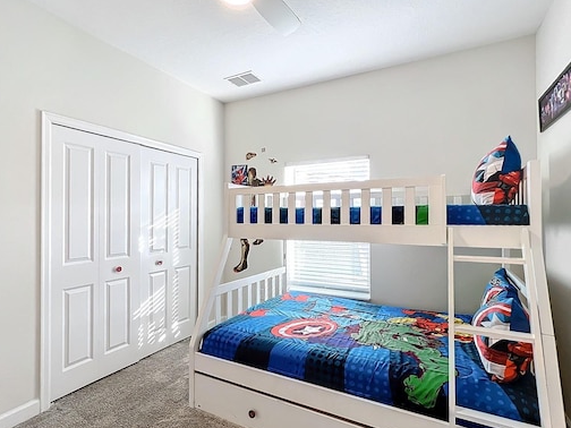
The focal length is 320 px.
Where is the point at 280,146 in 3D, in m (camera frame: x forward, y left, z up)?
(3.58, 0.06, 0.74)

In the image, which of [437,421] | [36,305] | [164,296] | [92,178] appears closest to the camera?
[437,421]

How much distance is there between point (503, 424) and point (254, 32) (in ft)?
9.10

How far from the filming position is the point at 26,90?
214 centimetres

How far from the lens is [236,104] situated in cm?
390

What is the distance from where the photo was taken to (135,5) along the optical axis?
7.13 feet

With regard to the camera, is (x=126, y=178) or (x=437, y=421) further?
(x=126, y=178)

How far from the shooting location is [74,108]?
2415 millimetres

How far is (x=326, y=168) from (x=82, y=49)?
7.58 ft

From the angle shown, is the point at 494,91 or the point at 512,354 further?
the point at 494,91

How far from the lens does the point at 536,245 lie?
1446 millimetres

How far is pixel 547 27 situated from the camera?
228cm

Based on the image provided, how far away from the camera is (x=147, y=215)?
3008mm

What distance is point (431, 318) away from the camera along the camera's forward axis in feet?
7.95

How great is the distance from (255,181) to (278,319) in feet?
5.76

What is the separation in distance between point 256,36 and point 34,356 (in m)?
2.81

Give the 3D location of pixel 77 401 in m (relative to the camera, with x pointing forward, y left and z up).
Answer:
(2.25, 1.51, -1.36)

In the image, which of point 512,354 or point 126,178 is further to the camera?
point 126,178

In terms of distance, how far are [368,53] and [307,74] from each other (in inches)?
24.4

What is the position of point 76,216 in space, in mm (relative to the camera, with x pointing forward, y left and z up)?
(2431, 1602, -25)

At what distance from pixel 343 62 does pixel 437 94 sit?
0.87 m

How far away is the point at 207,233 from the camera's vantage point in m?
3.72

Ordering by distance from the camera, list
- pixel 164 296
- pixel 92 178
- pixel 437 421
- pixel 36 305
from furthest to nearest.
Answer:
pixel 164 296 → pixel 92 178 → pixel 36 305 → pixel 437 421
